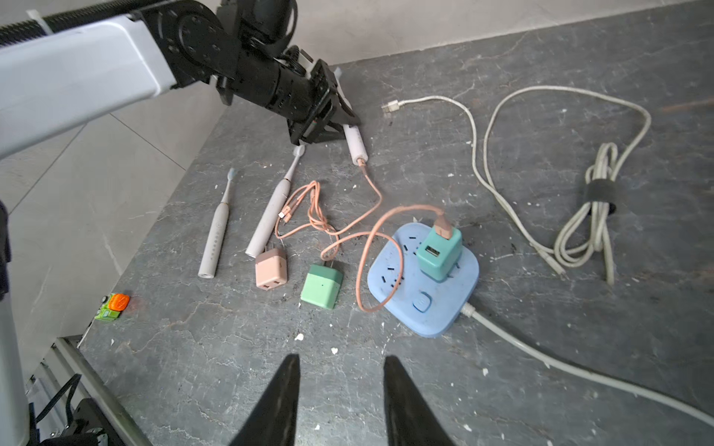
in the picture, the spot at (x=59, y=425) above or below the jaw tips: Below
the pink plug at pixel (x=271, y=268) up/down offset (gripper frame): Down 11.9 cm
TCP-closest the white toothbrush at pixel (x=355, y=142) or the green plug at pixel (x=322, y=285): The green plug
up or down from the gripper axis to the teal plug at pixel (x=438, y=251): Down
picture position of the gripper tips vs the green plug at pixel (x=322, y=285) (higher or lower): Lower
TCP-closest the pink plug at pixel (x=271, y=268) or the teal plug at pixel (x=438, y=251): The teal plug
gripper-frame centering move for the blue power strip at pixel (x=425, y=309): Right 7.8 cm / down 9.2 cm
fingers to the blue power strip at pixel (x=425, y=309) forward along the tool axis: 12.2 cm
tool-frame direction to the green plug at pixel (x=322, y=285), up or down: Down
